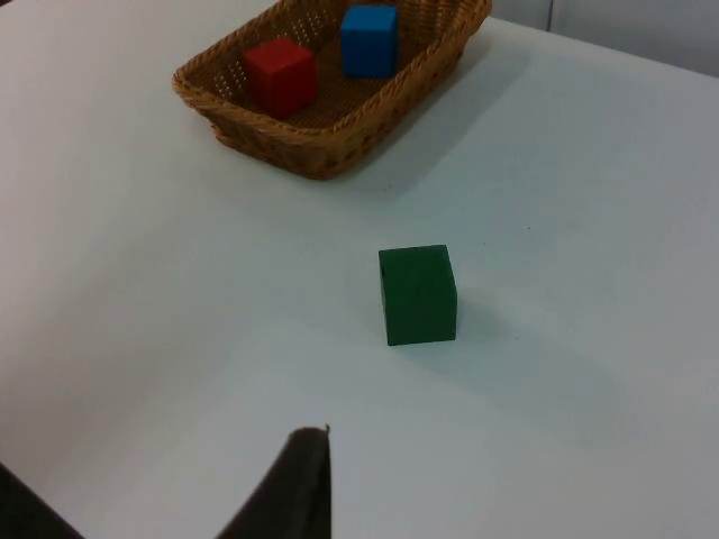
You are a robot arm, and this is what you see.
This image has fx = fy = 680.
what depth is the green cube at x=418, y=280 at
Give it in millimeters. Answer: 463 mm, roughly.
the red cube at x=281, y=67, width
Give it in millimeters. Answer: 68 mm, roughly.
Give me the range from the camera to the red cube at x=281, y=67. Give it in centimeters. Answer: I'd estimate 62.9 cm.
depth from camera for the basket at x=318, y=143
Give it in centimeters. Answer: Its depth is about 54.9 cm.
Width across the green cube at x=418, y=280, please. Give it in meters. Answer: I'd put it at 0.049 m.
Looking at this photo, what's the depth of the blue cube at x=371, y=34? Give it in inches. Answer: That's 26.2 in.
